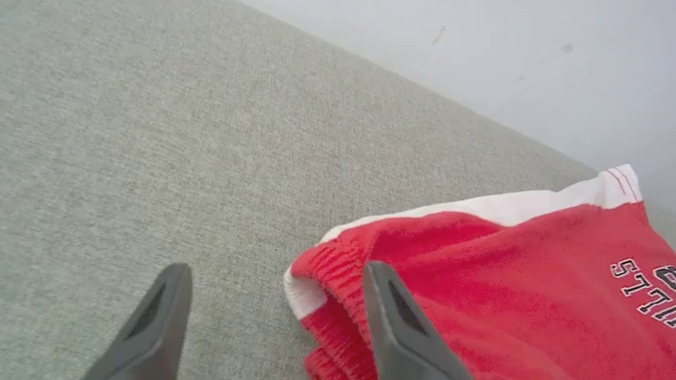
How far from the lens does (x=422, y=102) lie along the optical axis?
1.105 feet

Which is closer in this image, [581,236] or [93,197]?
[93,197]

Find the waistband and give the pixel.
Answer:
(344, 323)

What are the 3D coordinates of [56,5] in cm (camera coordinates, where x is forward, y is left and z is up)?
(22.6, 15.0, 9.9)

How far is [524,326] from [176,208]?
0.154 m

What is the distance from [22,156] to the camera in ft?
0.519

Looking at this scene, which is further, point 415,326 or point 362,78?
point 362,78

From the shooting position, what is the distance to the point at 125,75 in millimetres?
212

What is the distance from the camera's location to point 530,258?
0.742ft

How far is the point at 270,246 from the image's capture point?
0.181 m

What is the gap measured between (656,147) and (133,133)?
61.6cm

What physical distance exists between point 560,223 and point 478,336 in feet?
0.380

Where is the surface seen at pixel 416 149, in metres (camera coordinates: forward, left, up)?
(0.281, -0.047, 0.025)

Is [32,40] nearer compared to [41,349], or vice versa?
[41,349]

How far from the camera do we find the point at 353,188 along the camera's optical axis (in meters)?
0.227

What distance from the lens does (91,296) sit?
138mm

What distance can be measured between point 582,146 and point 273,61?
457 millimetres

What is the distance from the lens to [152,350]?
0.240 feet
